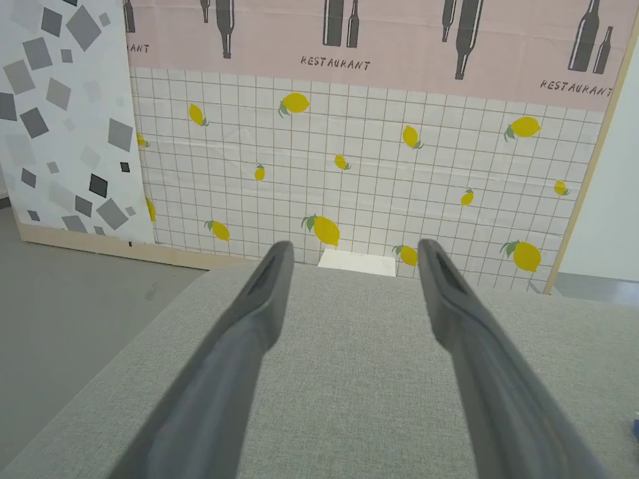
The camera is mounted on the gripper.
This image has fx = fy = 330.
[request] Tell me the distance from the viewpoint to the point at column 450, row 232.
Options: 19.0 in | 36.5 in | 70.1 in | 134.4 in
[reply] 36.5 in
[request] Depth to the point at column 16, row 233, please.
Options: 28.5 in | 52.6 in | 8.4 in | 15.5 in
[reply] 52.6 in
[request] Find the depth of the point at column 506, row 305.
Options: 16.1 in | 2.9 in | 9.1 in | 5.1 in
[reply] 16.1 in
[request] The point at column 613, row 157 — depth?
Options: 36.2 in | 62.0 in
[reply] 36.2 in
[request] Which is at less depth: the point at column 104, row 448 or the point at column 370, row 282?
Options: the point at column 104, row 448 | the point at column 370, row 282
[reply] the point at column 104, row 448
